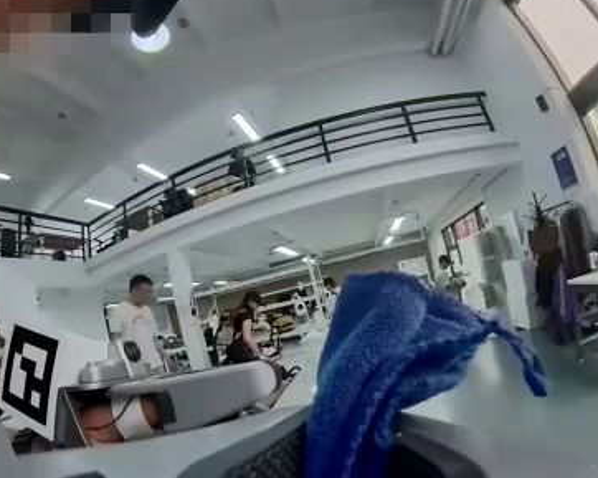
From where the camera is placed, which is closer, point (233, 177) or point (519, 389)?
point (519, 389)

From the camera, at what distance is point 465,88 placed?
11.161 feet

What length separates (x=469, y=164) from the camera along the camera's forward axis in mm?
2986

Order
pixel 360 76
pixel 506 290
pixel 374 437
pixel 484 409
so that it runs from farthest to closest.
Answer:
pixel 360 76 > pixel 506 290 > pixel 484 409 > pixel 374 437

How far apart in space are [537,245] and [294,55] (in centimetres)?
483.3

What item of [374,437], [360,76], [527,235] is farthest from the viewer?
[360,76]

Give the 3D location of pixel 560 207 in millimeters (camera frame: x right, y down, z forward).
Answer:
(3102, -547, 2061)

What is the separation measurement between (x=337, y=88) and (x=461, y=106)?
2054 mm

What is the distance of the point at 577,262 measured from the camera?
1655 mm

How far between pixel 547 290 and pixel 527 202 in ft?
4.919

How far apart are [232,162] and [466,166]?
3645 millimetres

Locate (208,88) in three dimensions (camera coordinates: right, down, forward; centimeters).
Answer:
(-175.5, -286.8, 452.0)

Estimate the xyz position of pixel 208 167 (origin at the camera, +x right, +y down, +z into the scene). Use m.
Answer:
(-1.601, -1.274, 4.452)

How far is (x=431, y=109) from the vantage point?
3463mm

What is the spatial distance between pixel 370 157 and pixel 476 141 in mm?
1538

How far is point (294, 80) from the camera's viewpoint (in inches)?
169.69

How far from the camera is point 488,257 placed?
350.6cm

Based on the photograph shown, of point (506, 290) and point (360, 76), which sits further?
point (360, 76)

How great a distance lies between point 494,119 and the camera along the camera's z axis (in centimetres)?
315.0

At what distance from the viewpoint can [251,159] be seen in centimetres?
424.3

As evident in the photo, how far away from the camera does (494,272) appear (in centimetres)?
337.4

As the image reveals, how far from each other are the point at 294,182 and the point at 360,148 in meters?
1.163

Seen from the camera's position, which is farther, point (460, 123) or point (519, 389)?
point (460, 123)
